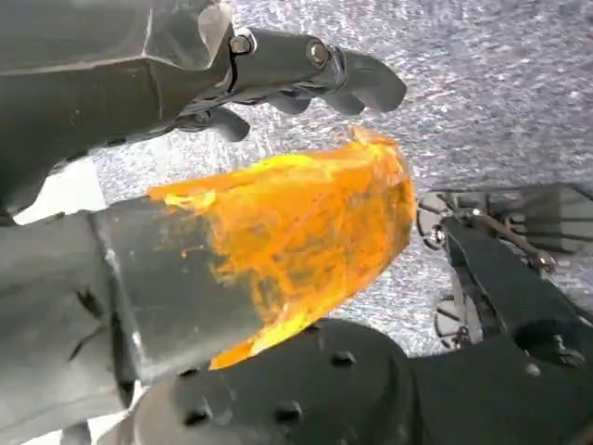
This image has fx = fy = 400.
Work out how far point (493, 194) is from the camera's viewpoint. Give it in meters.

Its depth is about 0.538 meters.

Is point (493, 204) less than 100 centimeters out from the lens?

yes

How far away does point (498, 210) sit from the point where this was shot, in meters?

Somewhere near 0.534 meters.

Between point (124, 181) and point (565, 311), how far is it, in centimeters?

About 114.1 centimeters.

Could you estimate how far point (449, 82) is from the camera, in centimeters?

About 54.3 centimeters from the camera.

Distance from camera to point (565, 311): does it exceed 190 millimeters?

yes

